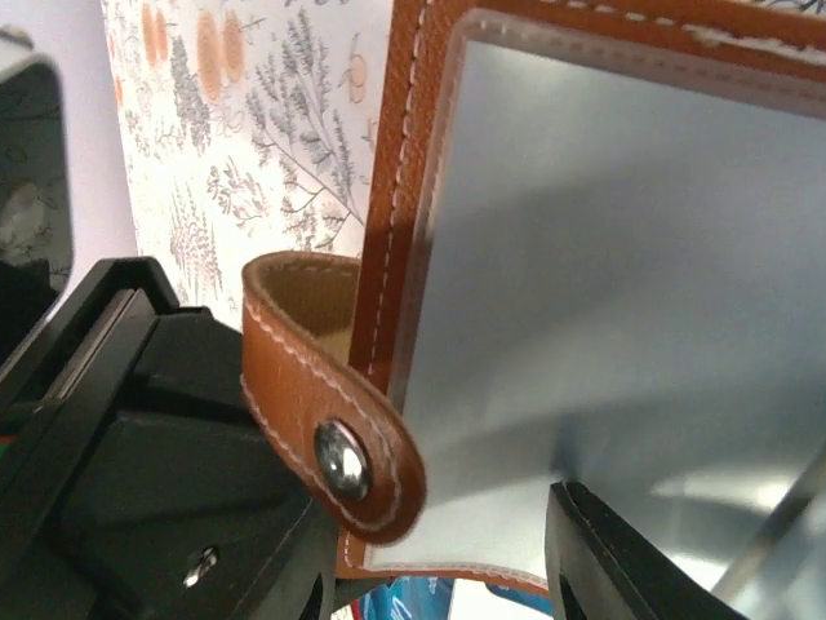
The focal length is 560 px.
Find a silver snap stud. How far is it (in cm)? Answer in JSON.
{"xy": [341, 459], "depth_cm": 6.7}
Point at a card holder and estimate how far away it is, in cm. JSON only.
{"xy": [733, 271], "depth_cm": 7.0}
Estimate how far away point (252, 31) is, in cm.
22.7
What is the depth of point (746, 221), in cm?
6.7
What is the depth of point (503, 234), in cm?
7.4
